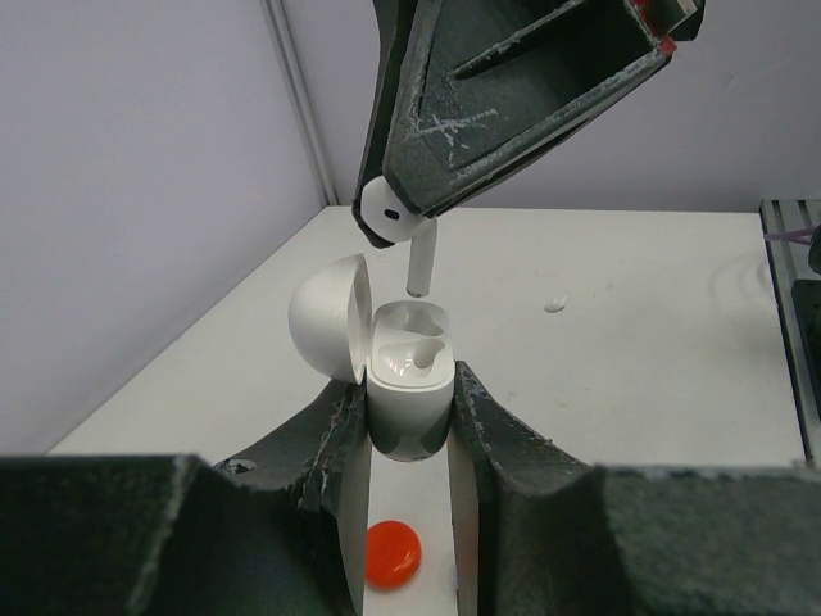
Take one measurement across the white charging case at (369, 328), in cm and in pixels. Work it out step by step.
True span ≈ 4.8 cm
Endpoints: (322, 270), (448, 426)
Apparent span = √((448 − 322)² + (426 − 270)²) = 201 px
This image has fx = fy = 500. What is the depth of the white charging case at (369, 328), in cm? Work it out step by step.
Depth = focal length × true span ÷ apparent span = 500 × 4.8 ÷ 201 = 11.9 cm
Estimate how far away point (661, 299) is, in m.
0.567
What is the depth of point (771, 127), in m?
0.652
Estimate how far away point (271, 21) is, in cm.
81.3
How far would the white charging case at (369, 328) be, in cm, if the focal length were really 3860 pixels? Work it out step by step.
Depth = focal length × true span ÷ apparent span = 3860 × 4.8 ÷ 201 = 92.2 cm
